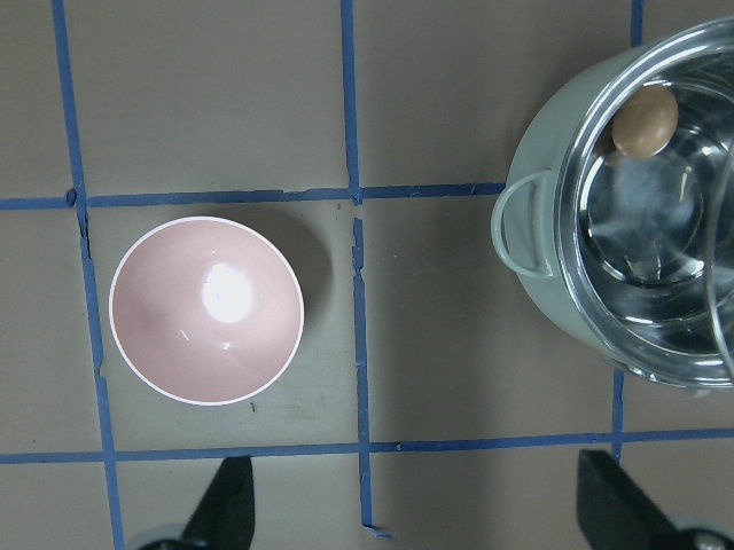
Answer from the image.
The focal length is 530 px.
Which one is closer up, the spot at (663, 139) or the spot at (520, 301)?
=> Looking at the spot at (663, 139) and the spot at (520, 301), what sits nearer the lens is the spot at (663, 139).
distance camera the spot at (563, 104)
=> The distance between the lens and the spot at (563, 104) is 37.5 cm.
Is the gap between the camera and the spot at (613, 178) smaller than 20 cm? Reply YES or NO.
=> NO
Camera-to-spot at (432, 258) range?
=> Relative to the camera, the spot at (432, 258) sits at a depth of 47.3 cm.
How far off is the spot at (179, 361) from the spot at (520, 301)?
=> The spot at (520, 301) and the spot at (179, 361) sit about 30.1 cm from each other.
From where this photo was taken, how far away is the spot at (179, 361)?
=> From the viewpoint of this photo, the spot at (179, 361) is 44.6 cm away.
